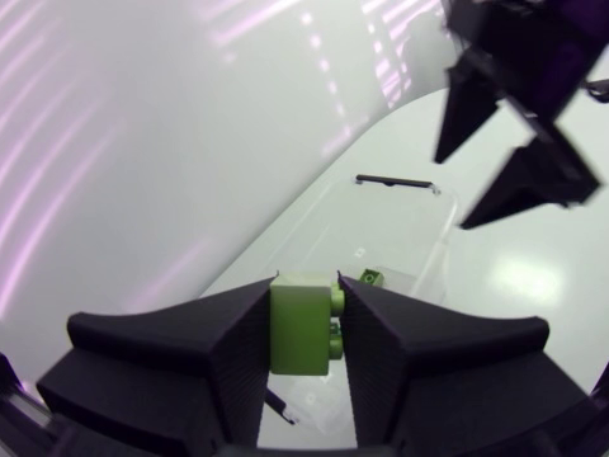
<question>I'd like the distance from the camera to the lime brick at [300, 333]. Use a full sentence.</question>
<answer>The range from the camera to the lime brick at [300, 333] is 91 mm.</answer>
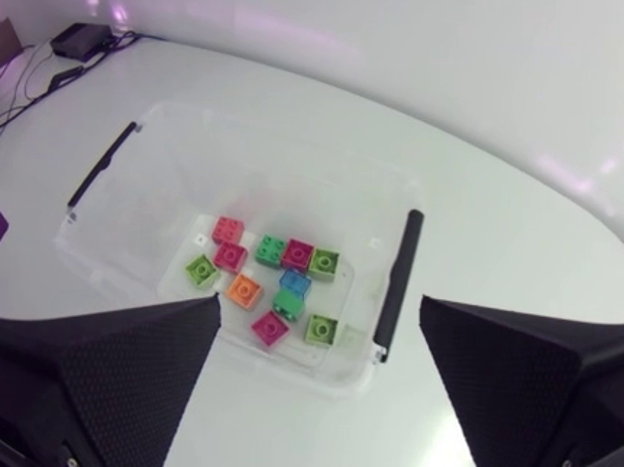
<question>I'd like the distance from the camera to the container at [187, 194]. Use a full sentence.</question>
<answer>The range from the camera to the container at [187, 194] is 403 mm.</answer>
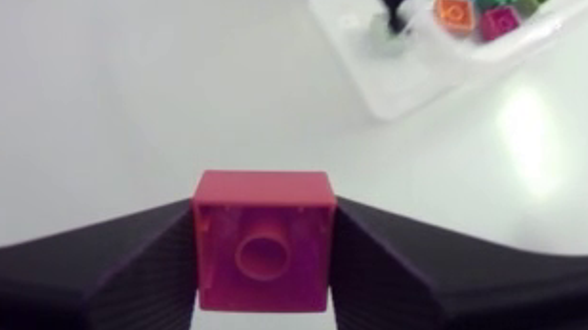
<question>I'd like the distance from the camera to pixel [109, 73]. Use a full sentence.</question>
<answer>The range from the camera to pixel [109, 73] is 346 mm.</answer>
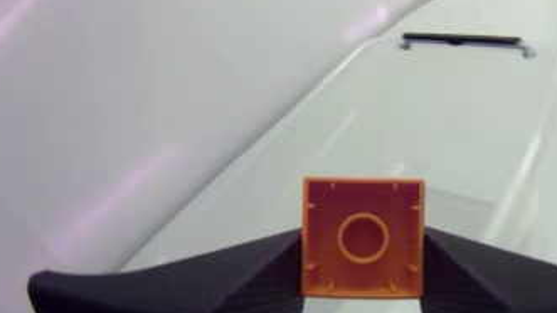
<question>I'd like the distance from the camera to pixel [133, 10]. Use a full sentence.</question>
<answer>The range from the camera to pixel [133, 10] is 484 mm.</answer>
